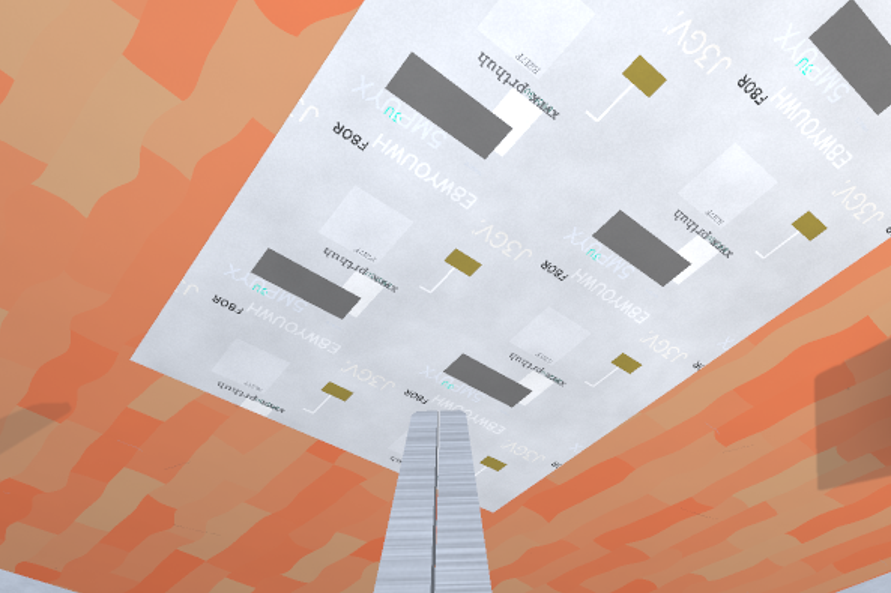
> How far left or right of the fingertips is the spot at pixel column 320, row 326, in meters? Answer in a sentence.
The left/right displacement of the spot at pixel column 320, row 326 relative to the tool tip is 0.054 m to the left.
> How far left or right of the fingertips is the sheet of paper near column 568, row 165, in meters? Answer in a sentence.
The left/right displacement of the sheet of paper near column 568, row 165 relative to the tool tip is 0.045 m to the right.
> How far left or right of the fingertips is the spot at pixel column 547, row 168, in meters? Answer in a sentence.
The left/right displacement of the spot at pixel column 547, row 168 relative to the tool tip is 0.037 m to the right.
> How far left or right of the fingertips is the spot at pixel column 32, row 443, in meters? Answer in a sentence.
The left/right displacement of the spot at pixel column 32, row 443 relative to the tool tip is 0.209 m to the left.
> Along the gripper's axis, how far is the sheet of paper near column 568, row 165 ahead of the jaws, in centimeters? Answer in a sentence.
The forward distance from the fingertips along the tool axis to the sheet of paper near column 568, row 165 is 9.4 cm.
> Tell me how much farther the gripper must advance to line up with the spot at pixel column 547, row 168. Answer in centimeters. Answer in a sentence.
Ignoring sideways offset, the spot at pixel column 547, row 168 is ahead of the fingertips along the tool axis by 9.4 cm.
